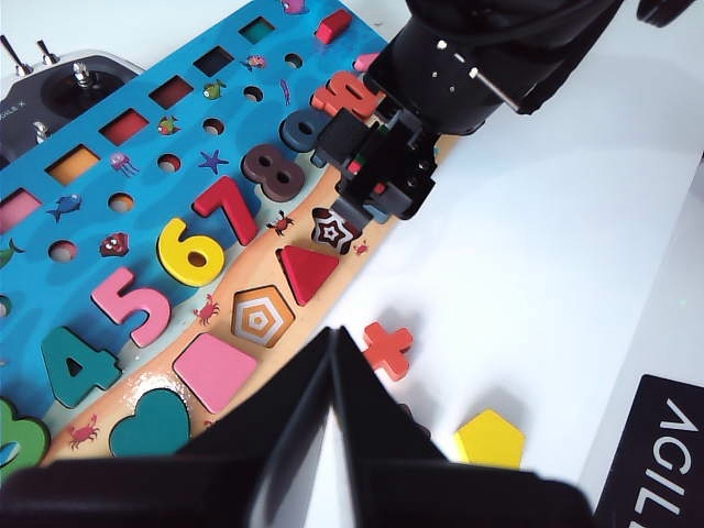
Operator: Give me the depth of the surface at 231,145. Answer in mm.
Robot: Looks like 333mm.
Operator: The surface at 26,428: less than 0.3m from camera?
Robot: yes
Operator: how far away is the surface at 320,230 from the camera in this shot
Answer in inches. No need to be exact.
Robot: That's 13in.
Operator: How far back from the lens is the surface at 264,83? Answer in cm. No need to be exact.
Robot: It's about 36cm away.
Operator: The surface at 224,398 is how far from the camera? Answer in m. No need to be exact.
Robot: That's 0.27m.
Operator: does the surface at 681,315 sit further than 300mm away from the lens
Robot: yes
